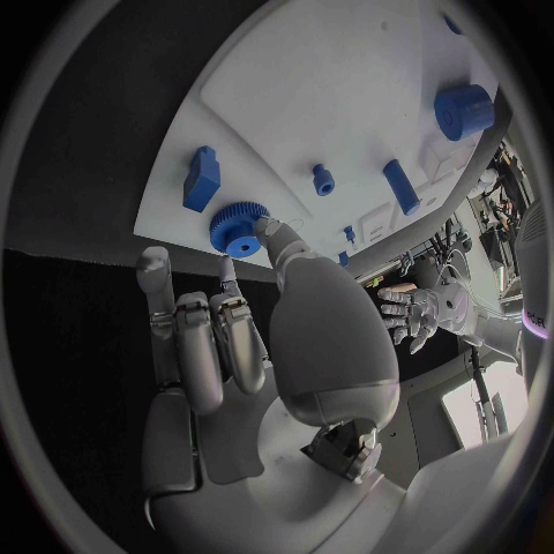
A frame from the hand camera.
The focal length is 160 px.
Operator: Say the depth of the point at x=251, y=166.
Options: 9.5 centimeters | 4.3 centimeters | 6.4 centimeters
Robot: 9.5 centimeters
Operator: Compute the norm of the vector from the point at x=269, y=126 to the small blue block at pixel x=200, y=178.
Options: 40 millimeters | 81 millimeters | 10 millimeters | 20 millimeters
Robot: 40 millimeters
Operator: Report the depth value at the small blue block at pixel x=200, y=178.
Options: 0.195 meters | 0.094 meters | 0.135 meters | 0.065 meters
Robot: 0.065 meters
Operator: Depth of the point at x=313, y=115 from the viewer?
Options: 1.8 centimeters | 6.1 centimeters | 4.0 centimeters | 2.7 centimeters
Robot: 6.1 centimeters
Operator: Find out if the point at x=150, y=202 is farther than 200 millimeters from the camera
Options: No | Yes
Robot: No
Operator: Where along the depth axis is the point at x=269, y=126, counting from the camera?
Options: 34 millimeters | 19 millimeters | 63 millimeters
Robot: 63 millimeters
